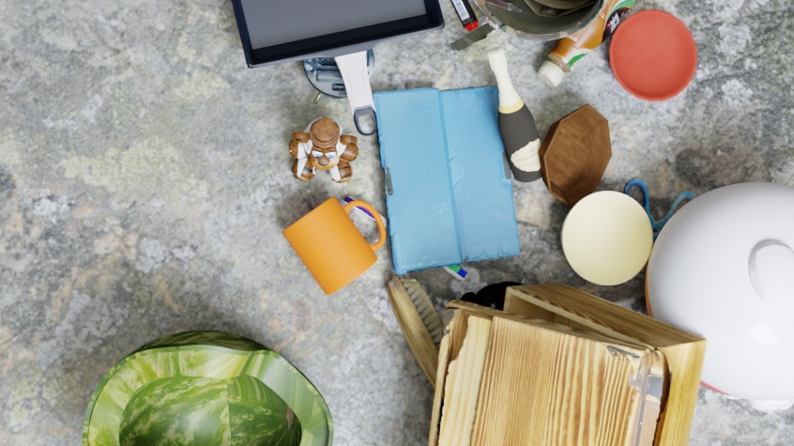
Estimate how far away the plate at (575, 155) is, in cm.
110.9
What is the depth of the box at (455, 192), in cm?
110.2
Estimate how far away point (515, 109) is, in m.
1.050
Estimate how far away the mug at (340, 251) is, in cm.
106.4
